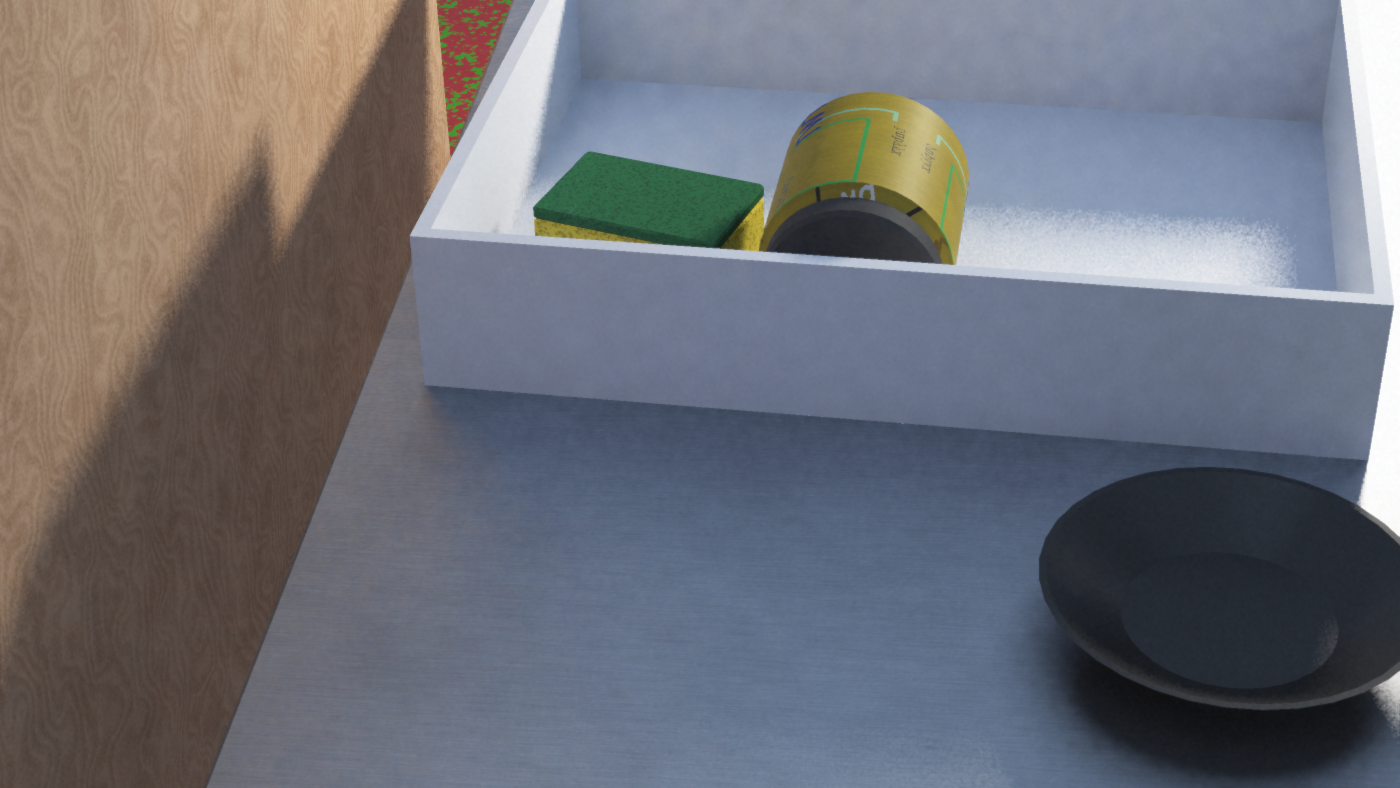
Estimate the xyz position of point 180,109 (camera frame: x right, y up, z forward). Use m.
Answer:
(-0.232, 0.127, 1.076)

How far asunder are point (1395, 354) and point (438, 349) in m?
0.417

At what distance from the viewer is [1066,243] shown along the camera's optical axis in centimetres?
113.0

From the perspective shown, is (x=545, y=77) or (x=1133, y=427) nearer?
(x=1133, y=427)

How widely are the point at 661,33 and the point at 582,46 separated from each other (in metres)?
0.044

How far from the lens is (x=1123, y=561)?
923 millimetres

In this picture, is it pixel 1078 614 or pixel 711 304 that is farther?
pixel 711 304

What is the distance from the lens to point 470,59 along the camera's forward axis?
2.698m

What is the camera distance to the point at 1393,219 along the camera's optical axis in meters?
1.148

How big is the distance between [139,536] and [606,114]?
1.148ft

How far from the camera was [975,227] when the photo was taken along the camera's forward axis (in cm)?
114.4

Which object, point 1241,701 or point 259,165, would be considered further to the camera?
point 259,165

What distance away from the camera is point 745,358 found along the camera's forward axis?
1011 mm

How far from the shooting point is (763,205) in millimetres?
1116

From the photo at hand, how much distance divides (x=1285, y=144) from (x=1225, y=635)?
1.293 feet

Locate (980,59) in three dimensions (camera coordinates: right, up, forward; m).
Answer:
(0.144, 0.172, 1.238)

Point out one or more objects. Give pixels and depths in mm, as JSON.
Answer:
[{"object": "plate", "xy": [1228, 587], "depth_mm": 914}]

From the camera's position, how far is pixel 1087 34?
1.220 meters
